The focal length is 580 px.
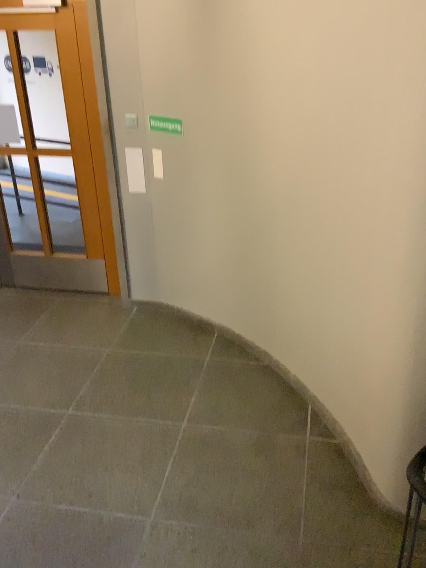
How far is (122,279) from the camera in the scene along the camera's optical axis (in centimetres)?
471

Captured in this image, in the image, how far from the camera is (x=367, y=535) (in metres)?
2.71

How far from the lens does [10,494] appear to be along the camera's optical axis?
3.00 metres

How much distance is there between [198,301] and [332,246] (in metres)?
1.60

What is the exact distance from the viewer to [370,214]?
2.59 metres

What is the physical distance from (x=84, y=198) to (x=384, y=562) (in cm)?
322

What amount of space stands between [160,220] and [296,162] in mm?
1466

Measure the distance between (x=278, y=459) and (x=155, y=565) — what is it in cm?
87

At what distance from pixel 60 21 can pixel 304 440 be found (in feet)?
10.5

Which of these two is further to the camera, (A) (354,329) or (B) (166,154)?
(B) (166,154)

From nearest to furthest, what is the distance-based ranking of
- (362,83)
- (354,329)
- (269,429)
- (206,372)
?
(362,83) < (354,329) < (269,429) < (206,372)

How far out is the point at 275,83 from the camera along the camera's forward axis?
10.2 feet

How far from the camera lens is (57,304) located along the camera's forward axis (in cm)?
479

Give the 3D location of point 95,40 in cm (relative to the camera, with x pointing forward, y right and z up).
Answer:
(382, -79, 163)

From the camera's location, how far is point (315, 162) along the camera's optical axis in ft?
9.74

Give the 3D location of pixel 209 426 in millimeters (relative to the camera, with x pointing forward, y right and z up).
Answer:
(3427, -19, -839)

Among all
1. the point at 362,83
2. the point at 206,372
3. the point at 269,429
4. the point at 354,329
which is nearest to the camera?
the point at 362,83

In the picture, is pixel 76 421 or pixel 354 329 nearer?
pixel 354 329

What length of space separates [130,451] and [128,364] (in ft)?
2.75

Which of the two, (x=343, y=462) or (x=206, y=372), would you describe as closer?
(x=343, y=462)

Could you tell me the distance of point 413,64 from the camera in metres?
2.08

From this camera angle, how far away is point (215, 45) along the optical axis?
3.43 meters

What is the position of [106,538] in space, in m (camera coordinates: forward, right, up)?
(2.76, -0.50, -1.19)
